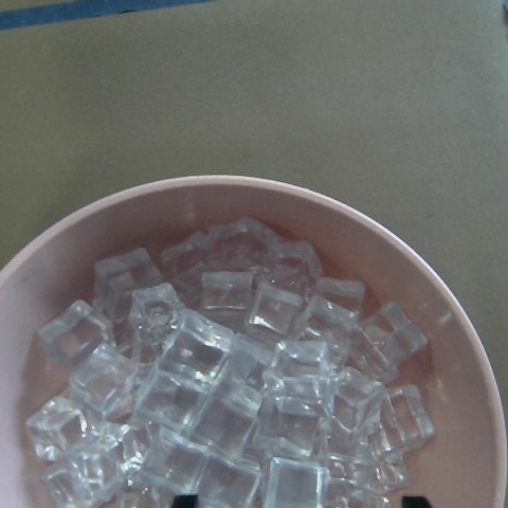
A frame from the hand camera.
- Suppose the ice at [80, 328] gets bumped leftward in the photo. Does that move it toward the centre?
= no
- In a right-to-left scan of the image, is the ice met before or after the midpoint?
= after
